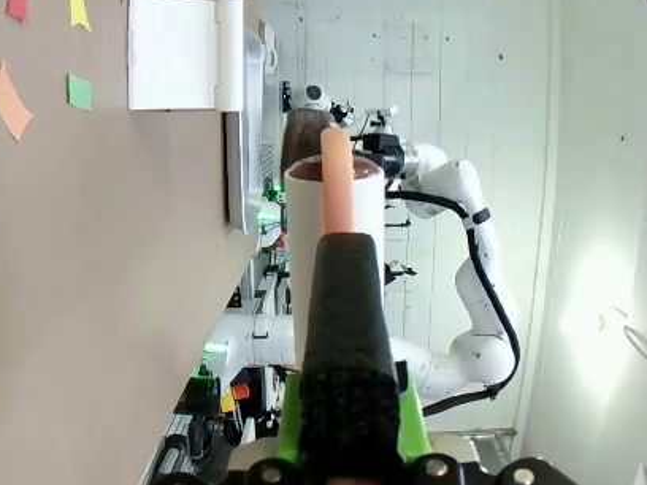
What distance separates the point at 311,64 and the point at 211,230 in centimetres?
326.4

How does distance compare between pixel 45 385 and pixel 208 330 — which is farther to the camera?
pixel 208 330

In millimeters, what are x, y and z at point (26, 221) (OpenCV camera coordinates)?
(-171, -11, 302)

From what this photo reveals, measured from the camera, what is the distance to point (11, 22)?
266 millimetres

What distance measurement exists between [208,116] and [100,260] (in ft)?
1.375

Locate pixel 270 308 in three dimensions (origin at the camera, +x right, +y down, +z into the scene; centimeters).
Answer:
(-24.1, 30.1, 260.6)

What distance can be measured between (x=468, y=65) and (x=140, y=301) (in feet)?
12.313

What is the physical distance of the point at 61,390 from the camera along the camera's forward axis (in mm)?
346

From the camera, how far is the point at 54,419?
13.11 inches

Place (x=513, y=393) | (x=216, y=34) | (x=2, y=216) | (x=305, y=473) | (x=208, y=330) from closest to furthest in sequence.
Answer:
(x=305, y=473)
(x=2, y=216)
(x=216, y=34)
(x=208, y=330)
(x=513, y=393)

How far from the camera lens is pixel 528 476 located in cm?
9.3

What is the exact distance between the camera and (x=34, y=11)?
28.9cm

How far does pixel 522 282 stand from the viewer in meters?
4.107

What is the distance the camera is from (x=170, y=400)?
1.999ft

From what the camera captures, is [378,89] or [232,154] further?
[378,89]

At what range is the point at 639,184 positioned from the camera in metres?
2.667

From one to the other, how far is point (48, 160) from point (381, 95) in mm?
3750
